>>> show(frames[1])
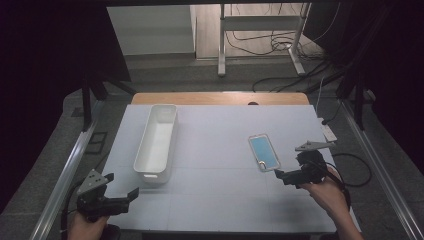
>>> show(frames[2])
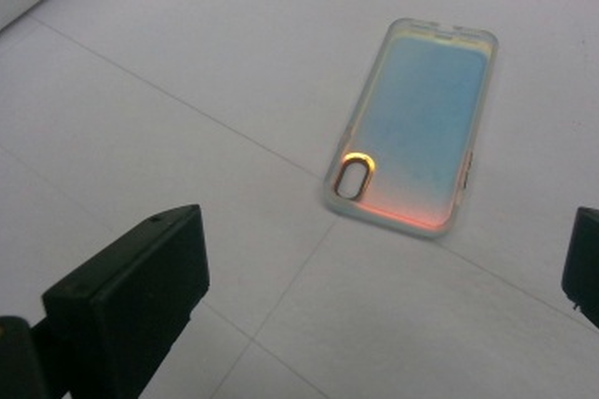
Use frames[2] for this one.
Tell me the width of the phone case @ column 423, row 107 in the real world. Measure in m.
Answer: 0.078 meters
